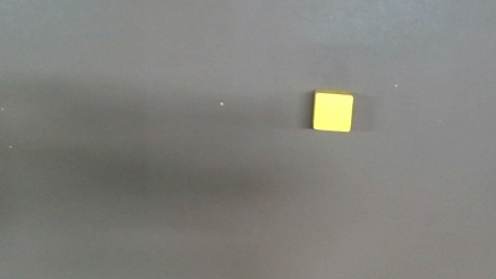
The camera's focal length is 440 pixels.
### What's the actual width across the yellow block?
49mm

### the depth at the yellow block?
581mm

